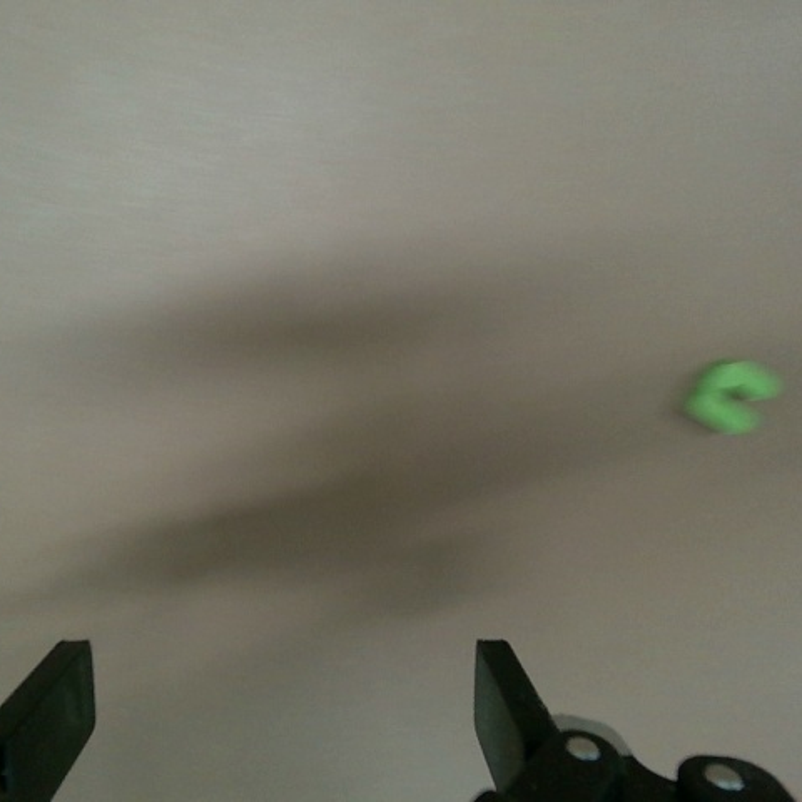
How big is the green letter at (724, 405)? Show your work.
Actual size ≈ 2.8 cm
Endpoints: (709, 429), (752, 363)
Size in the image = √((752 - 709)² + (429 - 363)²) = 79 px
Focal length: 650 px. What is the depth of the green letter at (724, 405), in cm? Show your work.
Depth = focal length · actual size / size in the image = 650 · 2.8 / 79 = 23.0 cm
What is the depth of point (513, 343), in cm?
22.5
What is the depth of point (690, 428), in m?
0.241
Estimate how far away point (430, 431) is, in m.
0.231
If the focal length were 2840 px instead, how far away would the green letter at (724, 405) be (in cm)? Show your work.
Depth = focal length · actual size / size in the image = 2840 · 2.8 / 79 = 100.7 cm
